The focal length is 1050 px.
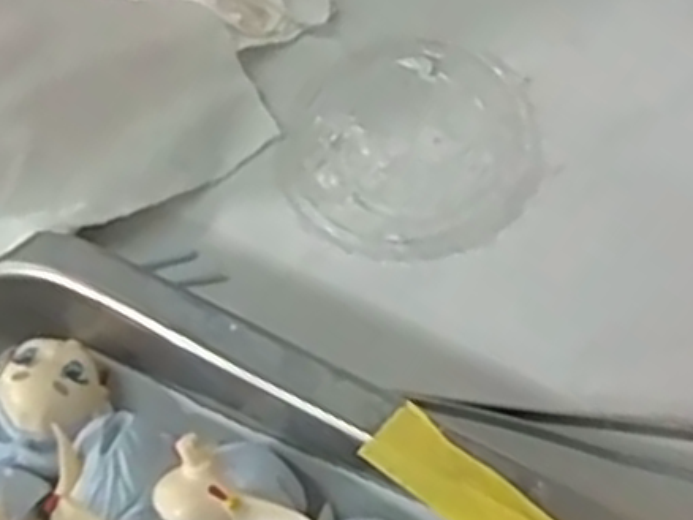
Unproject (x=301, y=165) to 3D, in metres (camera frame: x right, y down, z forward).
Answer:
(-0.011, -0.023, 0.251)

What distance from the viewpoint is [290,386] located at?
203 millimetres

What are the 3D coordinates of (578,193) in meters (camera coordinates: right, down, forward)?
(0.053, -0.015, 0.238)

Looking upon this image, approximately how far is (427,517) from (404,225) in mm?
71

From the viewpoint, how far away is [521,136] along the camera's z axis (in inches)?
9.61

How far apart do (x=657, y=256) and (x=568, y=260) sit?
0.019 m

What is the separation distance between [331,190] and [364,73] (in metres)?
0.033

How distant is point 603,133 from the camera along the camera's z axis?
0.799 feet

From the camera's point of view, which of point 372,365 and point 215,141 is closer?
point 372,365

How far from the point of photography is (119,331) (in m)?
0.234

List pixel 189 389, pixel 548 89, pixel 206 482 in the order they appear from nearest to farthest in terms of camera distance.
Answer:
pixel 206 482 < pixel 189 389 < pixel 548 89

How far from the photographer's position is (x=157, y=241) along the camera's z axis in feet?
0.816

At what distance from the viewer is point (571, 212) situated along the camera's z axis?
23.6 cm

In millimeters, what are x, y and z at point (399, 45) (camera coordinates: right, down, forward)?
(13, -53, 261)

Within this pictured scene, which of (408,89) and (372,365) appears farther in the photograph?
(408,89)

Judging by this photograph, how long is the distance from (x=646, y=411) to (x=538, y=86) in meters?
0.084

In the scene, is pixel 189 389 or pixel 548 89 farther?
pixel 548 89

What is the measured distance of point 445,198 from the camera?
240mm

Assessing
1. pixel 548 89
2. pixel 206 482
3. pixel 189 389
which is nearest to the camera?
pixel 206 482

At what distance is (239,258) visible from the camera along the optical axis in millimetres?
243

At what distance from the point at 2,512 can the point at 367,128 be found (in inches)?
4.67

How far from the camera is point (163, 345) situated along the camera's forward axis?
23.1 centimetres
